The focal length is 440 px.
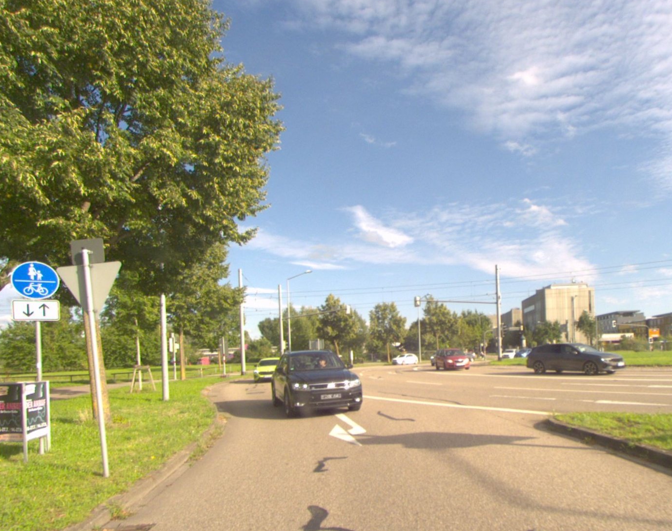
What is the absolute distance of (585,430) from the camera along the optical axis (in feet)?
21.2

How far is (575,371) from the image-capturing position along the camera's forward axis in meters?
17.8

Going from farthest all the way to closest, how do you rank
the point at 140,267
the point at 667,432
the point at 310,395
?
the point at 140,267 > the point at 310,395 > the point at 667,432

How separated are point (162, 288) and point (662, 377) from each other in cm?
1815

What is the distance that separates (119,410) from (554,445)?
13.4m

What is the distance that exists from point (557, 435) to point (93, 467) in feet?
24.3

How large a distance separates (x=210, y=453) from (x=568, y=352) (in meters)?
16.4

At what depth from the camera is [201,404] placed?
584 inches

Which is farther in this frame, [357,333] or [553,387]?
[357,333]

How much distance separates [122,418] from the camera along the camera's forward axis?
12574 mm

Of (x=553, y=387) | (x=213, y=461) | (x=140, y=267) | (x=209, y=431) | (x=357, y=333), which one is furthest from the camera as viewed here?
(x=357, y=333)

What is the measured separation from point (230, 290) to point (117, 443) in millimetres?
22964

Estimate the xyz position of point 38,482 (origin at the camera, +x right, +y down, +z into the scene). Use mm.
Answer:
(-3913, 2934, 6247)

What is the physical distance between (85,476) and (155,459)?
95 centimetres

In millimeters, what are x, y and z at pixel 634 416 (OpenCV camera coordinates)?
(6439, 3136, 8246)

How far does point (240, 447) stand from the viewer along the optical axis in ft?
27.0

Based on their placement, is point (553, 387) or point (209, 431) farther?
point (553, 387)

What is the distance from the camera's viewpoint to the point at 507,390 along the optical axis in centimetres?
1413

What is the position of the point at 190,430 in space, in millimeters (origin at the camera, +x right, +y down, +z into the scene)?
(-3056, 3549, 9694)

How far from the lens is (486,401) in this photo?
1173 centimetres

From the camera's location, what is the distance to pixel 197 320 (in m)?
28.8

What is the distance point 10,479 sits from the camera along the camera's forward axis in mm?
6736

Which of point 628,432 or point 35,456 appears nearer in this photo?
point 628,432
